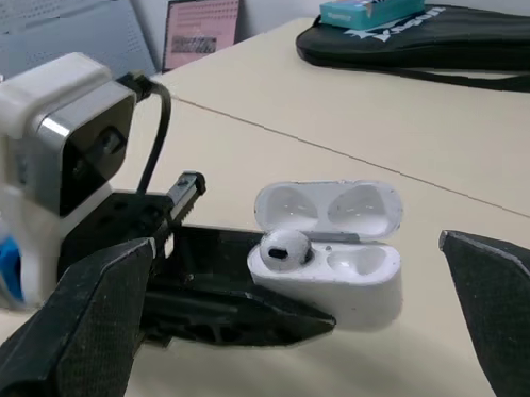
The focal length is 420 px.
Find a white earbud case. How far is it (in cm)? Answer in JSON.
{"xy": [350, 279], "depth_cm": 12.6}
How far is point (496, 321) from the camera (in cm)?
8.0
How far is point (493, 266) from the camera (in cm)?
8.1
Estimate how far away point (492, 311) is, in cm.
8.1
